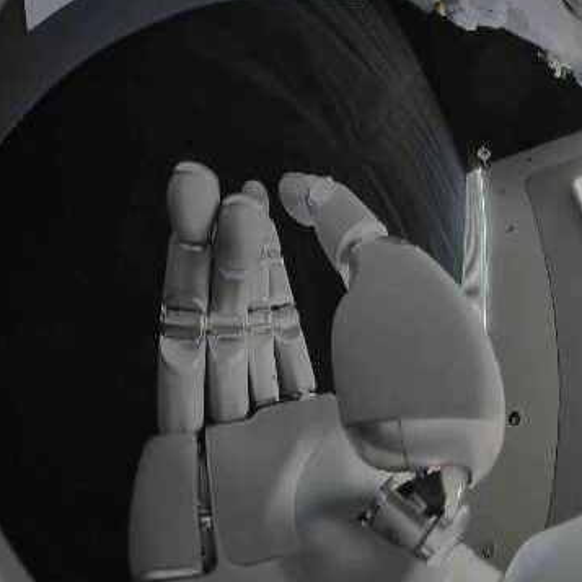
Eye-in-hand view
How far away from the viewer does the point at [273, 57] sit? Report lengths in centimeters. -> Roughly 65.2 cm.
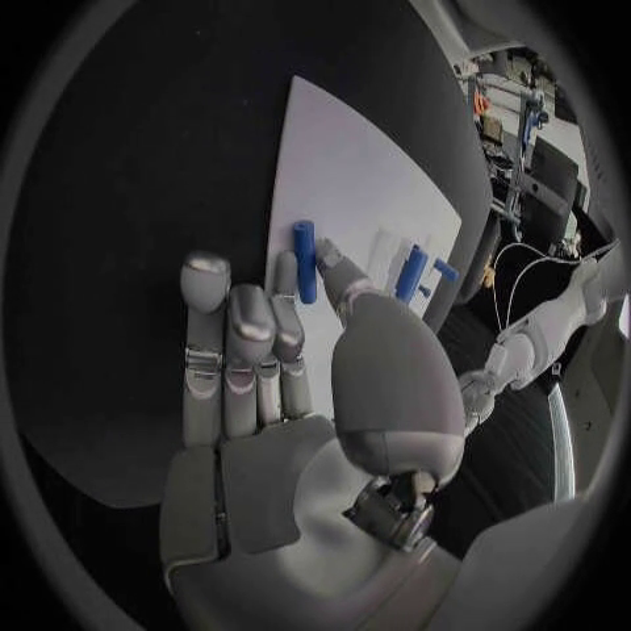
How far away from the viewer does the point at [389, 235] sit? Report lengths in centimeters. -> Roughly 17.1 cm.
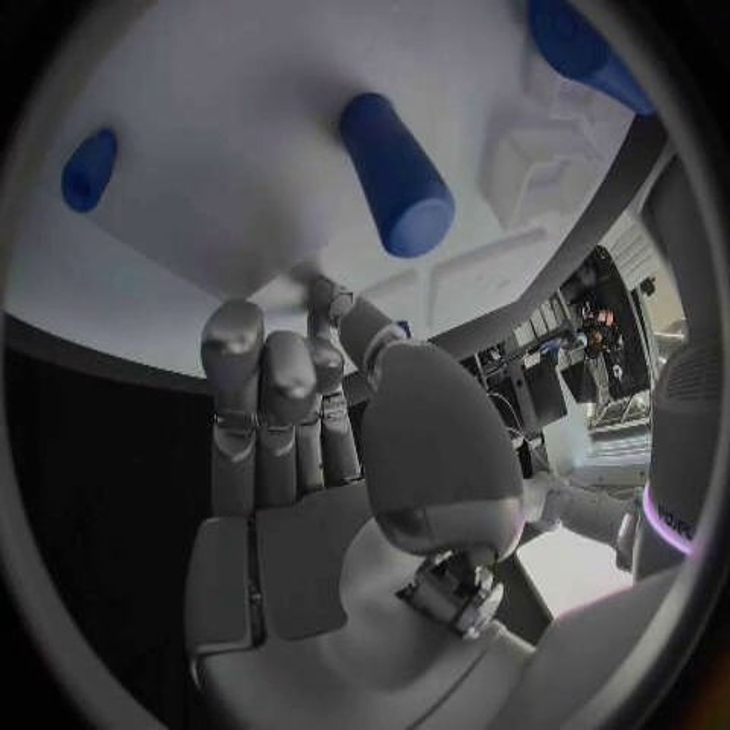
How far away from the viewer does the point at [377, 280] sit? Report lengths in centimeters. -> Roughly 13.8 cm.
